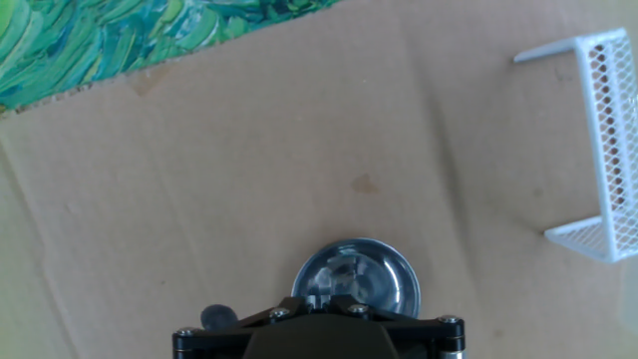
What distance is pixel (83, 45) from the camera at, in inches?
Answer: Pixel (83, 45) sits about 10.2 in away.
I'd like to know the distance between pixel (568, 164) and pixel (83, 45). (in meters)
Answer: Close to 0.299 m.
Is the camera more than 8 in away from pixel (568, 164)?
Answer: yes
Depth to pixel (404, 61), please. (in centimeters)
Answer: I'd say 26.8 cm.
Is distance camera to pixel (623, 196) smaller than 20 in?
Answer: yes
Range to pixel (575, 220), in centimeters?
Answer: Around 28.7 cm.
